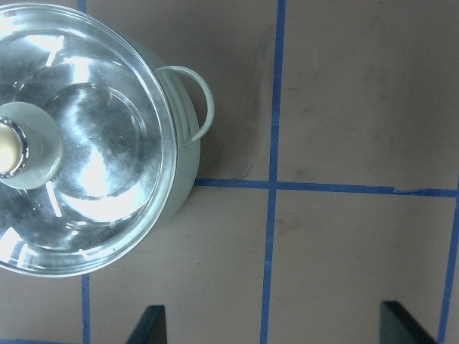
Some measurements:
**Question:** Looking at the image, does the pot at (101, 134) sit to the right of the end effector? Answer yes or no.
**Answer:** no

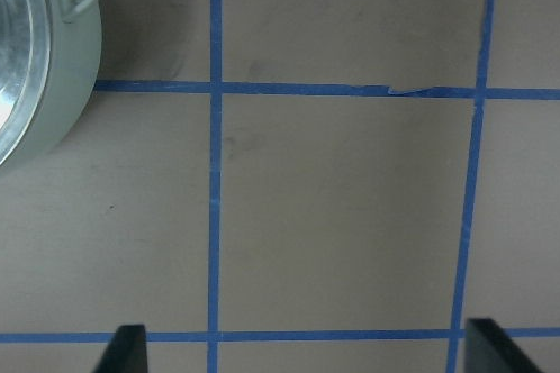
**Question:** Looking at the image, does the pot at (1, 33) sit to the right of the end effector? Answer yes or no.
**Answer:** no

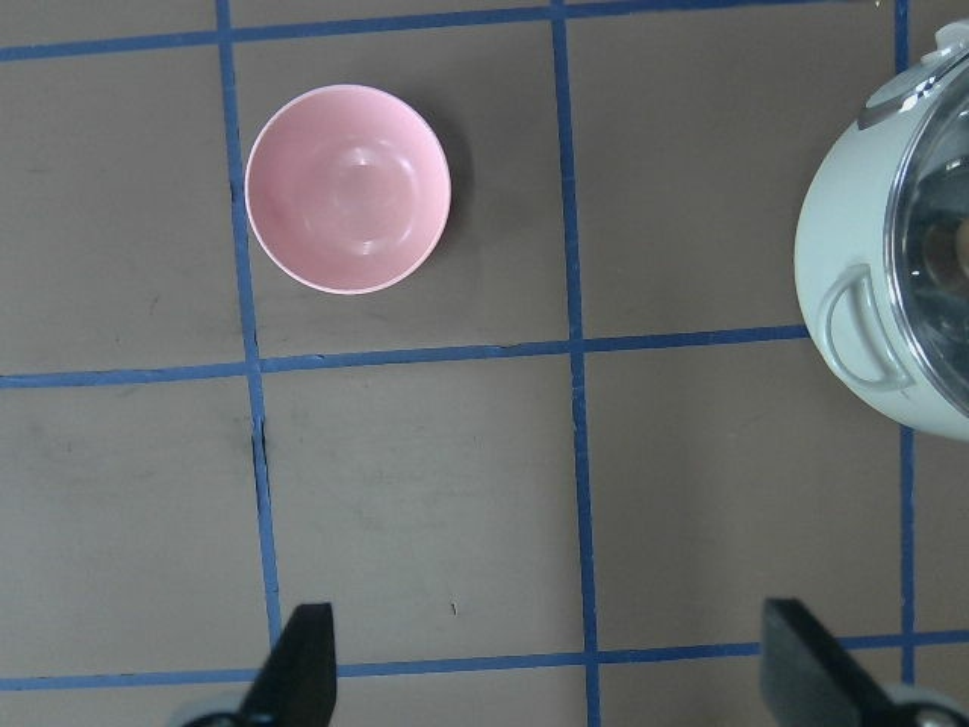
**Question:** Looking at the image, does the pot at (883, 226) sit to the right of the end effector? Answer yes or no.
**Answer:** yes

